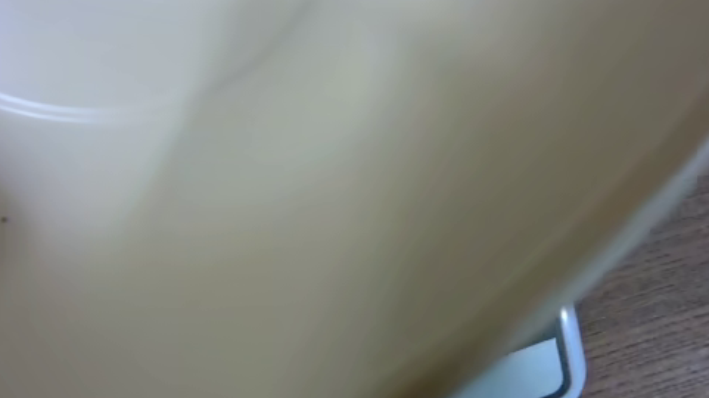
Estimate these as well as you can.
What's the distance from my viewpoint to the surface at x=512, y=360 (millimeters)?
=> 116
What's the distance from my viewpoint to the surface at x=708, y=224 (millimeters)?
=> 140
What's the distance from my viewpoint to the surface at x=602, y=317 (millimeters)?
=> 137
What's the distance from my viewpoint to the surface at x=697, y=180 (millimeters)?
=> 139
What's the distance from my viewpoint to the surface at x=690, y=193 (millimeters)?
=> 139
